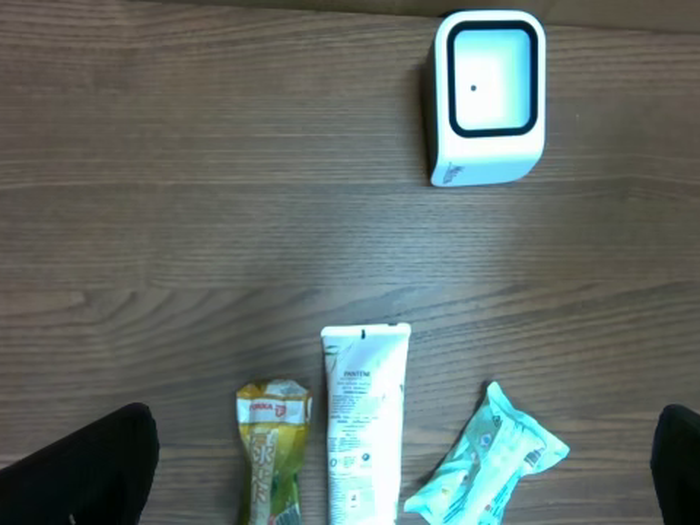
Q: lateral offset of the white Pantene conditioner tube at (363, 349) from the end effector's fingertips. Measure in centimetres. Left 2.7 centimetres
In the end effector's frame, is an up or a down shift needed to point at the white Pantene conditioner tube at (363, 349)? Down
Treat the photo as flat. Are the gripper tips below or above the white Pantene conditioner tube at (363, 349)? Below
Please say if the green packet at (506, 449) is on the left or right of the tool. Right
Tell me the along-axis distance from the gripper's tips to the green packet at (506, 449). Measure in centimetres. 20.2 centimetres
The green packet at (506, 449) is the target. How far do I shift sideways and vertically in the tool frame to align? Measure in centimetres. Right 8.7 centimetres, then down 22.7 centimetres
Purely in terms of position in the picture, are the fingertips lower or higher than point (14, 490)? Higher
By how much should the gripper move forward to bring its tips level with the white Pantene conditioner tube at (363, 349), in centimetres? 23.8 centimetres
